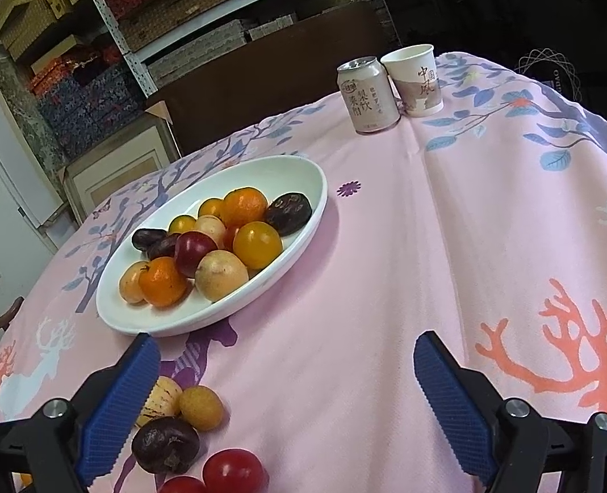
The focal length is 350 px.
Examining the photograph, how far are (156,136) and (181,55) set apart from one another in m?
0.324

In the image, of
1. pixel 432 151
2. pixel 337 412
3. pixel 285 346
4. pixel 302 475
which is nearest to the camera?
pixel 302 475

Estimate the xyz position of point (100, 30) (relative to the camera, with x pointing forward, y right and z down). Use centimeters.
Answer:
(131.6, -102.8, -110.9)

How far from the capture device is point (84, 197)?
134.0 cm

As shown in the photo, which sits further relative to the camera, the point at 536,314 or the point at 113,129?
the point at 113,129

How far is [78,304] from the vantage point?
1.282 ft

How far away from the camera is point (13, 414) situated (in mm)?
254

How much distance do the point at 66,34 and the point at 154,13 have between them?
637mm

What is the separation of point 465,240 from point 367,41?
1.029 m

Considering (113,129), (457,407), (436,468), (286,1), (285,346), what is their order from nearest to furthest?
1. (457,407)
2. (436,468)
3. (285,346)
4. (286,1)
5. (113,129)

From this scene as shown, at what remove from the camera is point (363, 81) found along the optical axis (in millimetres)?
387

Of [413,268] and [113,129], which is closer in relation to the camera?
[413,268]

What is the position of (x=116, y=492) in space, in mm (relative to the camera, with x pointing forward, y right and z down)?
(169, -125, 169)

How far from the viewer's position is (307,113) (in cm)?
57.1

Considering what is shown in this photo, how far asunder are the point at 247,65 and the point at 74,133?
36.17 inches

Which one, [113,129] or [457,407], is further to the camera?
[113,129]

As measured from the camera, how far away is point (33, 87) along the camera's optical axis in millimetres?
1168

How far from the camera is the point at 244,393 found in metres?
0.207

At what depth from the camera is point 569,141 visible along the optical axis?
0.242 m

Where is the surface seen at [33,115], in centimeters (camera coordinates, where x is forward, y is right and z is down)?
(120.7, -127.9, -62.4)

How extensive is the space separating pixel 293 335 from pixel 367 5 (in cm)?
111.4

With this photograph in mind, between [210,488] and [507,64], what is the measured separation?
49.95 inches

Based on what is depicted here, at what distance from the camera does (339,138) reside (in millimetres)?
455
